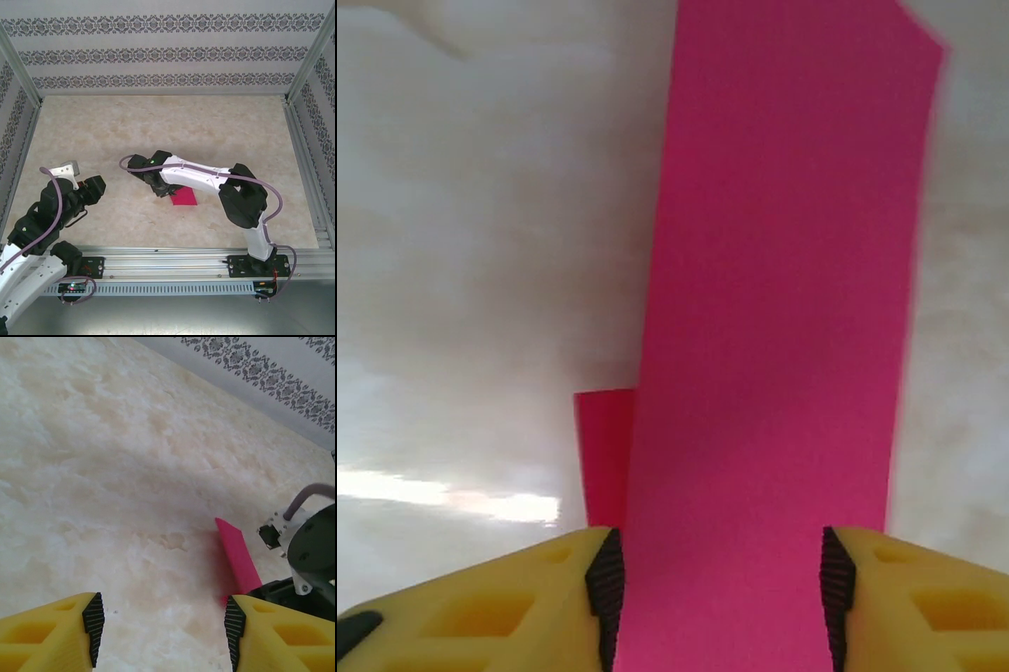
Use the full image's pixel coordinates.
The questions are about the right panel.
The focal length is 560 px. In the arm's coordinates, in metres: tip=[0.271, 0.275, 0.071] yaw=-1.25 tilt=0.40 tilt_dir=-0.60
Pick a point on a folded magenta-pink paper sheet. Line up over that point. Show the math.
Folded magenta-pink paper sheet: pixel (777, 324)
Spot straight below the gripper: (653, 435)
Gap right in the image ≈ 0.036 m
Gap up in the image ≈ 0.027 m
Image right, in the arm's axes = (cos(yaw), sin(yaw)) = (cos(-1.25), sin(-1.25)) = (0.315, -0.949)
Image up, in the arm's axes = (-sin(yaw), cos(yaw)) = (0.949, 0.315)
Move = gap right × image right + gap up × image up = 0.036 × (0.315, -0.949) + 0.027 × (0.949, 0.315) = (0.037, -0.026) m
Goal = tip + move = (0.271, 0.275) + (0.037, -0.026) = (0.308, 0.249) m
Length of the move = √(0.037² + (-0.026)²) = 0.045 m
Lined up before the move (within 0.02 m)? 0.045 ≥ 0.02, so no
